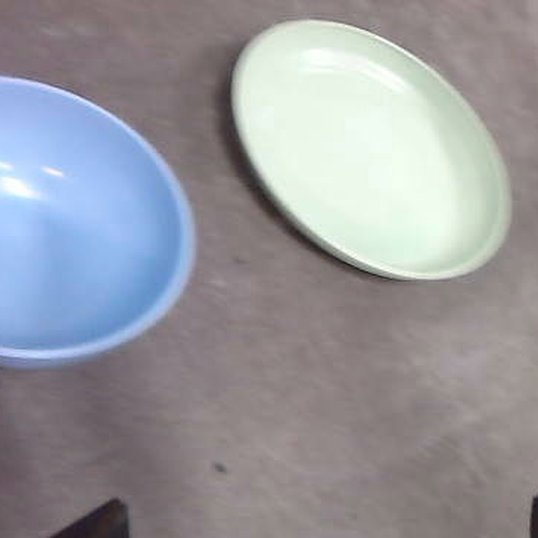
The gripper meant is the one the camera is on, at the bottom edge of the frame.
Compute the up-down displacement of the bowl @ column 9, row 214 from the gripper's pointing axis in the tool frame. Measure in centimeters. Answer in JSON. Positive means up.
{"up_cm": 2.1}
In the image from the wrist camera, what shift lines the gripper up on the plate @ column 369, row 143? Measure in centimeters. Answer in JSON. Count left and up as positive.
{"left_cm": -2.4, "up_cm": 4.6}
Test item: indicate whether the bowl @ column 9, row 214 is located left or right of the gripper. Answer in JSON.
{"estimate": "left"}
Along the gripper's forward direction, how far do the fingertips have left to the plate @ column 369, row 143? Measure in centimeters. Answer in JSON.
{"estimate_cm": 38.1}
